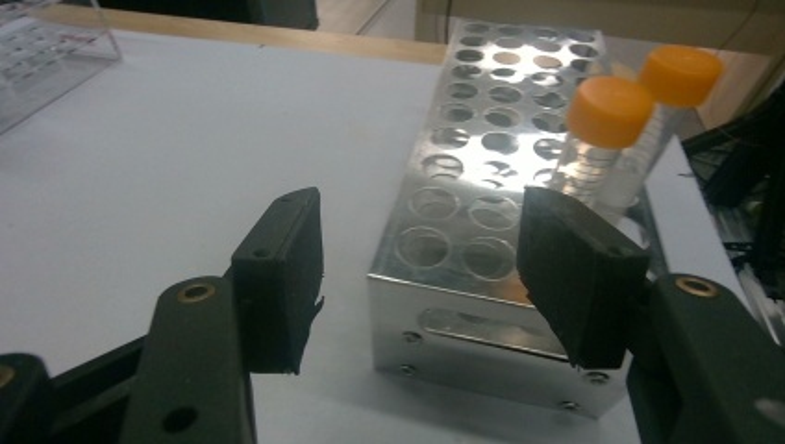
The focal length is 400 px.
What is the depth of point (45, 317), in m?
0.21
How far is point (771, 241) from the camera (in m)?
1.04
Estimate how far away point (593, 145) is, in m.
0.12
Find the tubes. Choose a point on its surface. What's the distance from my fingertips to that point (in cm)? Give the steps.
Where the fingertips would meet: at (424, 245), depth ≈ 11.2 cm
Tubes: at (602, 139), depth ≈ 11.3 cm
Ahead = object depth - fingertip depth = 11.3 - 11.2 = 0.1 cm
Right of the fingertips ≈ 5.0 cm
Down from the fingertips ≈ -3.0 cm
Straight-line distance = √(ahead² + right² + down²) = √(0.1² + 5.0² + (-3.0)²) = 5.8 cm
